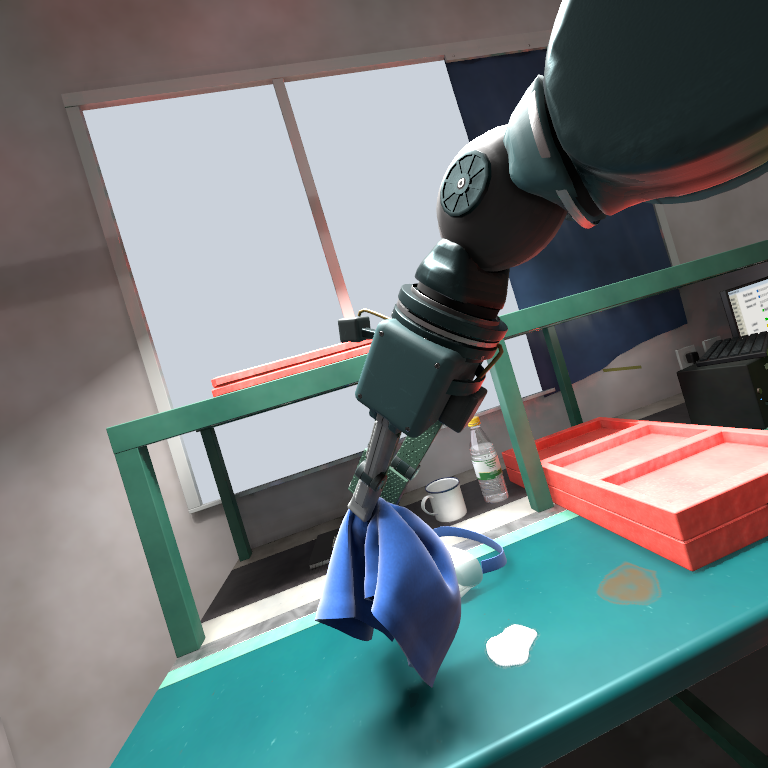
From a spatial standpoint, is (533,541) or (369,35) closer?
(533,541)

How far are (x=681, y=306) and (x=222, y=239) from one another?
1.67 meters

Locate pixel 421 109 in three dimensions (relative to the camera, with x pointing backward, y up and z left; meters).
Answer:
(-1.061, 0.955, -0.130)

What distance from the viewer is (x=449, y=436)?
1.03 meters

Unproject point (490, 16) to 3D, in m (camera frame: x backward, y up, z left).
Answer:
(-1.118, 1.348, -0.391)

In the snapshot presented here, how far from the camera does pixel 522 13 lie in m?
1.14

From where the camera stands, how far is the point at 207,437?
2.832 feet

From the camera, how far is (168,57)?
951 mm

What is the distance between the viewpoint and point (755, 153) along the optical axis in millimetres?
117

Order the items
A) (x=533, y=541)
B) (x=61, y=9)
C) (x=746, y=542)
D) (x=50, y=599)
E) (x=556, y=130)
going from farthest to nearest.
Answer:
(x=61, y=9)
(x=50, y=599)
(x=533, y=541)
(x=746, y=542)
(x=556, y=130)

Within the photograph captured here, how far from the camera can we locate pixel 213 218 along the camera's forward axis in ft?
3.11

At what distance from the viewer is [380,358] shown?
8.94 inches

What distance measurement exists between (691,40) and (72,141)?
1.43m

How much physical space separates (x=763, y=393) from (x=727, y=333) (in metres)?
0.72

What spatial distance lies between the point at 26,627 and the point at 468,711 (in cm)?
123.0

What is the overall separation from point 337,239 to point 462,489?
0.88 m

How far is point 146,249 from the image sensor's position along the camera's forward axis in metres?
0.92

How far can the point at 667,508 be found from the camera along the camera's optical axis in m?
0.43

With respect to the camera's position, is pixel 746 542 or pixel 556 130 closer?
pixel 556 130

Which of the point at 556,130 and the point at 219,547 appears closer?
the point at 556,130

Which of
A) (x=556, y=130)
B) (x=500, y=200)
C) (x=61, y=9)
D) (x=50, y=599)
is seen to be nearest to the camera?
(x=556, y=130)

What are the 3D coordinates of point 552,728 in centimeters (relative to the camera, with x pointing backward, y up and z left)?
(-30.1, -33.9, -16.6)

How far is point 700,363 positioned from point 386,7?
60.08 inches
